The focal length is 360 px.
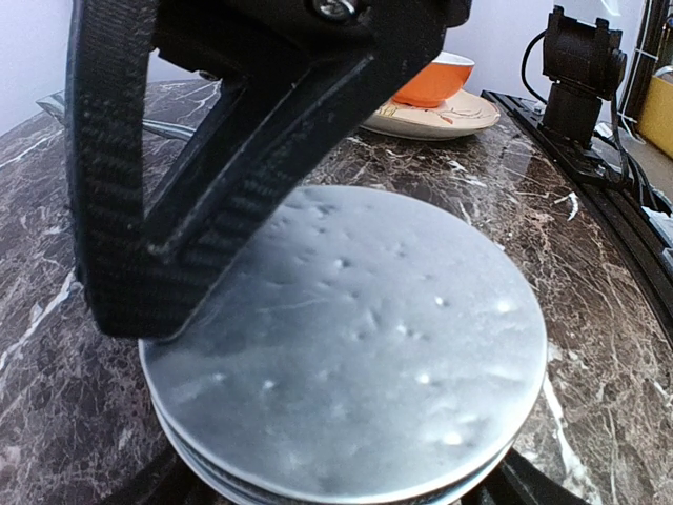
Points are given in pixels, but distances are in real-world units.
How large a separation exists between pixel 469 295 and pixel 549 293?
12.8 cm

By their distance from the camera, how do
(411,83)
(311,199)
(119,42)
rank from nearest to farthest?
1. (119,42)
2. (311,199)
3. (411,83)

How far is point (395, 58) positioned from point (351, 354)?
5.3 centimetres

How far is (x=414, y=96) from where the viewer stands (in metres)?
0.338

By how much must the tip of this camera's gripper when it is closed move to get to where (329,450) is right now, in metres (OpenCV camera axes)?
(-0.002, -0.024, -0.042)

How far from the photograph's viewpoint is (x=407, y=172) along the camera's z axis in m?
0.258

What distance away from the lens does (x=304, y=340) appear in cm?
6.4

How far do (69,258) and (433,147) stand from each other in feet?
0.944

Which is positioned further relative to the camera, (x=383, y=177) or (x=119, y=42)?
(x=383, y=177)

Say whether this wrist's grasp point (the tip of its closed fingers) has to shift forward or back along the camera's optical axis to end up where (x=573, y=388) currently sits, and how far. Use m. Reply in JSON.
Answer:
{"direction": "forward", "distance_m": 0.028}

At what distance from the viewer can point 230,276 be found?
7.3cm

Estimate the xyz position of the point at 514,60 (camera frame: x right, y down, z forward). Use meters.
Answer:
(0.309, -0.319, 0.481)

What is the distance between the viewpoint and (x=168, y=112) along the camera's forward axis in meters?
0.360

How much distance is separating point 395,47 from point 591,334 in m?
0.167

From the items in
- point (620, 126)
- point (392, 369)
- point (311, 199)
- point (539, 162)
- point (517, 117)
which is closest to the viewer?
point (392, 369)

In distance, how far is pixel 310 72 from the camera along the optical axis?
6.2cm

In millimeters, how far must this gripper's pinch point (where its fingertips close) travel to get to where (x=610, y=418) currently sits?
118

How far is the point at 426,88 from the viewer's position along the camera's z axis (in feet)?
1.073

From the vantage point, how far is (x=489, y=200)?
0.233 meters

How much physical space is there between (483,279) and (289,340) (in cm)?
4.4

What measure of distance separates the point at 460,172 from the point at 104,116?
26.7 centimetres

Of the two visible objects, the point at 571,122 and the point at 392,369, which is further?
the point at 571,122

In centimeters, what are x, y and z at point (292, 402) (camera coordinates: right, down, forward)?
(-0.6, 2.4, 5.6)

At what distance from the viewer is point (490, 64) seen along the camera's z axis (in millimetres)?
493

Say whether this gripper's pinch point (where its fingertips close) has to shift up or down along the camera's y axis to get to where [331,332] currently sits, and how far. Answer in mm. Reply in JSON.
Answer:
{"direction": "up", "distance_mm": 40}

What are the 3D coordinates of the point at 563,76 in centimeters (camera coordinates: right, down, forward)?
(24.2, -18.3, 28.5)

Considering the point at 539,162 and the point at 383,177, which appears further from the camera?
the point at 539,162
